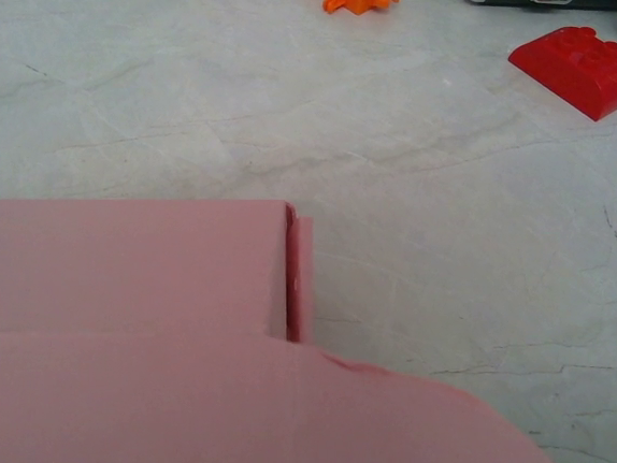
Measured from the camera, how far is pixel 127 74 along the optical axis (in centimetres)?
24.5

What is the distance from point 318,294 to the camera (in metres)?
0.173

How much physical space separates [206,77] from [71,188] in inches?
3.91

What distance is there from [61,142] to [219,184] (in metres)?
0.089

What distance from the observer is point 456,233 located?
191mm

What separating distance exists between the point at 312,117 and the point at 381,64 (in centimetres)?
6.2

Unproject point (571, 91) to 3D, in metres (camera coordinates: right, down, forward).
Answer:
(0.146, -0.077, 0.237)

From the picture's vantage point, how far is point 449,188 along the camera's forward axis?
205 mm

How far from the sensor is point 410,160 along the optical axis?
0.214 metres

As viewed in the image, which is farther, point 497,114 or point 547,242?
point 497,114

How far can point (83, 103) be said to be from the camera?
0.755ft

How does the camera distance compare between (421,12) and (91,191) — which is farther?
(421,12)

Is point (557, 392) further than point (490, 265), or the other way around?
point (490, 265)

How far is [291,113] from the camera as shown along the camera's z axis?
0.755 feet

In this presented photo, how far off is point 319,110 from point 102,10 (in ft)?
0.569

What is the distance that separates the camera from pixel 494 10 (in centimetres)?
29.0

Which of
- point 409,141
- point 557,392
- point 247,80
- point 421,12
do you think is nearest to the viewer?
point 557,392

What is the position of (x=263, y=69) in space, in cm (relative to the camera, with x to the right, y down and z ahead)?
(-2.6, -9.6, 25.0)

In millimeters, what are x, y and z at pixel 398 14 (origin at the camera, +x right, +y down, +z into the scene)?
(60, -145, 284)

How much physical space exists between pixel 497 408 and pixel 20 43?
1.066 ft

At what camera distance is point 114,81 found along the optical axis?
241 millimetres

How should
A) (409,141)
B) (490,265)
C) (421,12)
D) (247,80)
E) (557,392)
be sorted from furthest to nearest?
(421,12) > (247,80) > (409,141) > (490,265) > (557,392)

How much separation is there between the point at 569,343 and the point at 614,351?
0.055 ft
